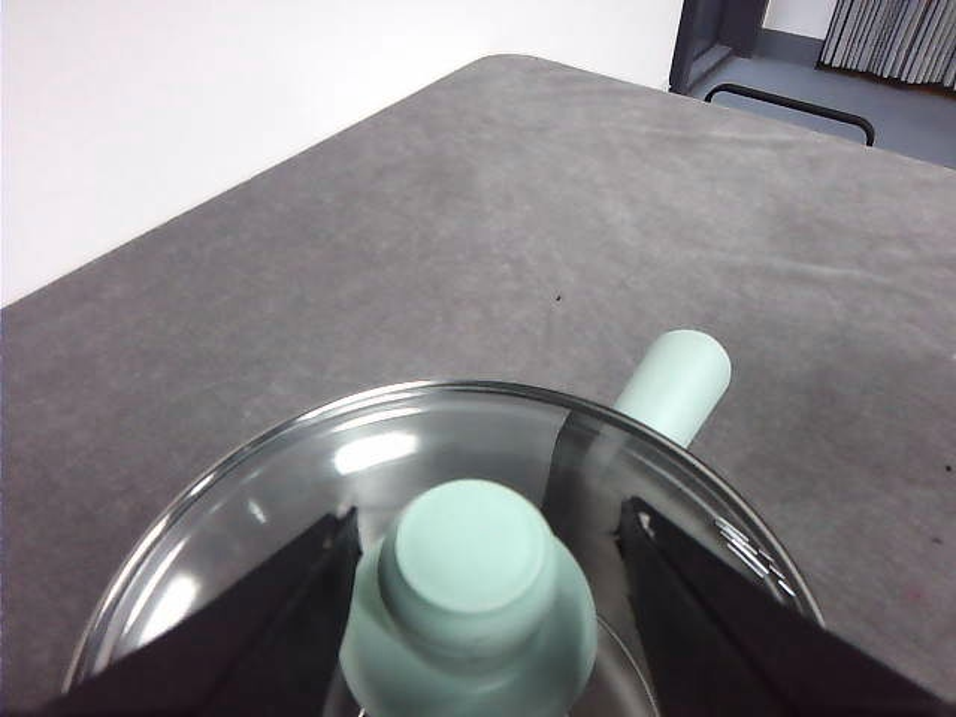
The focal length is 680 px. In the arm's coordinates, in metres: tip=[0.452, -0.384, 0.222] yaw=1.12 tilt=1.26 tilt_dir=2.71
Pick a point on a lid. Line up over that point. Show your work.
Lid: pixel (366, 451)
Spot straight below the gripper: (494, 522)
Gap right in the image: about -0.038 m
Gap up in the image: about 0.060 m
Image right, in the arm's axes = (cos(yaw), sin(yaw)) = (cos(1.12), sin(1.12)) = (0.436, 0.900)
Image up, in the arm's axes = (-sin(yaw), cos(yaw)) = (-0.900, 0.436)
Move = gap right * image right + gap up * image up = -0.038 * (0.436, 0.900) + 0.060 * (-0.900, 0.436) = (-0.071, -0.008) m
Goal = tip + move = (0.452, -0.384) + (-0.071, -0.008) = (0.381, -0.392) m
Length of the move = sqrt((-0.071)^2 + (-0.008)^2) = 0.071 m
Lined up before the move (within 0.02 m)? 0.071 >= 0.02, so no
